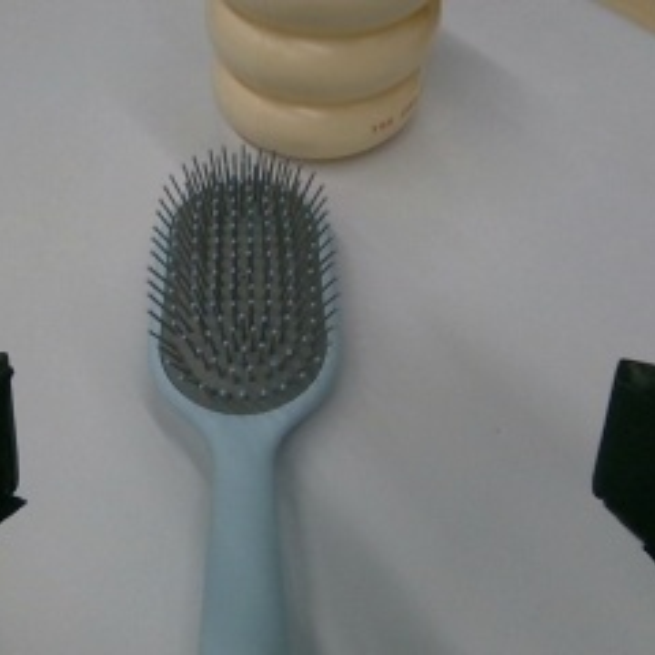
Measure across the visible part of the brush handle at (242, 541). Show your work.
Actual span ≈ 2.1 cm
Edges: (208, 541), (277, 541)
Span in pixels = 277 - 208 = 69 px
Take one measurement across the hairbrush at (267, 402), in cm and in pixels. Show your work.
Actual span ≈ 5.1 cm
Edges: (173, 402), (320, 402)
Span in pixels = 320 - 173 = 147 px
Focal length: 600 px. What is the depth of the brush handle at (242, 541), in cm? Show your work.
Distance = focal length · actual span / span in pixels = 600 · 2.1 / 69 = 18.3 cm
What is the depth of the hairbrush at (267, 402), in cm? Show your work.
Distance = focal length · actual span / span in pixels = 600 · 5.1 / 147 = 20.8 cm
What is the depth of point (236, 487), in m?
0.194
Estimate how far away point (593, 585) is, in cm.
18.7
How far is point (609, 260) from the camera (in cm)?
25.0
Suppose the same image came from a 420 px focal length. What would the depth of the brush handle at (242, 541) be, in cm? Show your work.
Distance = focal length · actual span / span in pixels = 420 · 2.1 / 69 = 12.8 cm
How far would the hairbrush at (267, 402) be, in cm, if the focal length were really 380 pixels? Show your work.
Distance = focal length · actual span / span in pixels = 380 · 5.1 / 147 = 13.2 cm
